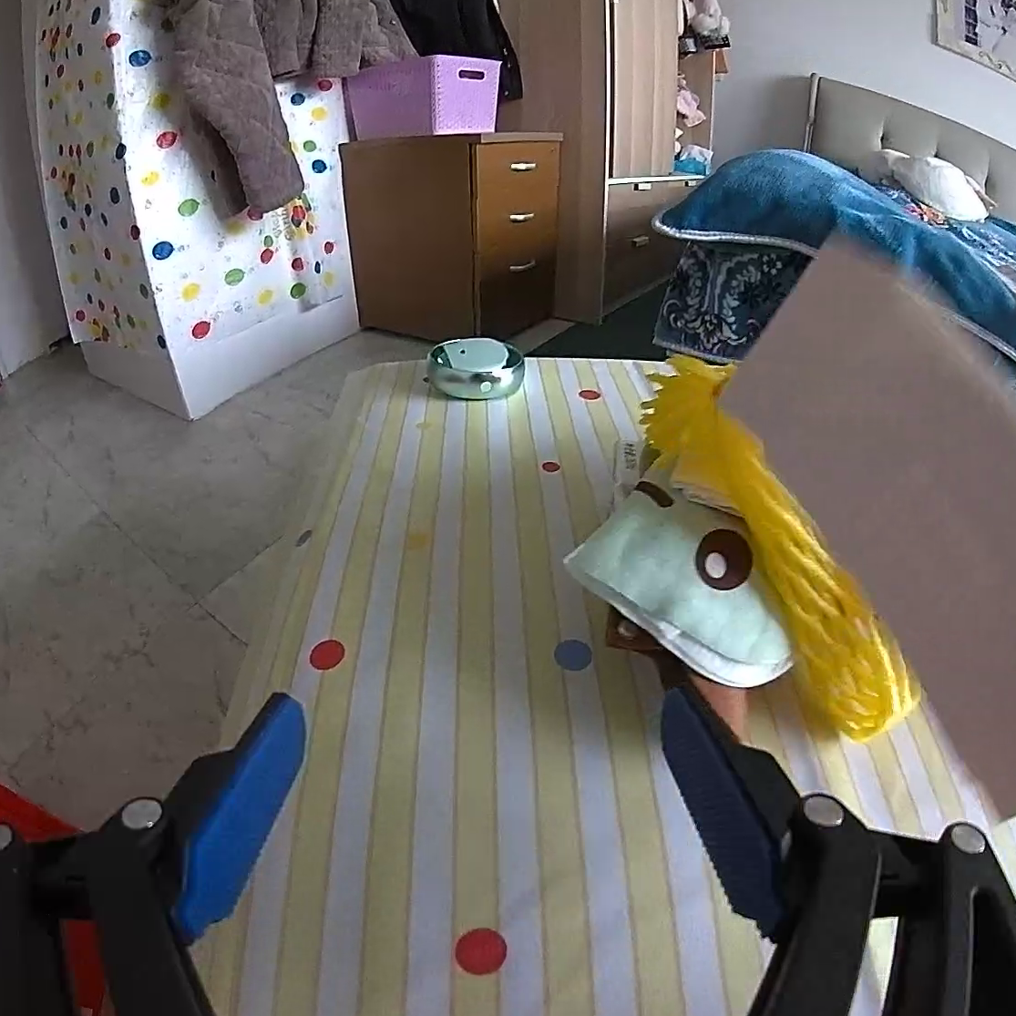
Query: Let me check the distance from the pale green wrapper @ (674, 590) to the metal bowl @ (476, 367).
Result: About 239mm.
Query: which one is more distant the pale green wrapper @ (674, 590) or the metal bowl @ (476, 367)
Result: The metal bowl.
Query: For this image, determine the depth of the striped table @ (483, 672).
Result: About 212mm.
Query: Grasp planning: width of the metal bowl @ (476, 367)?
Result: About 67mm.
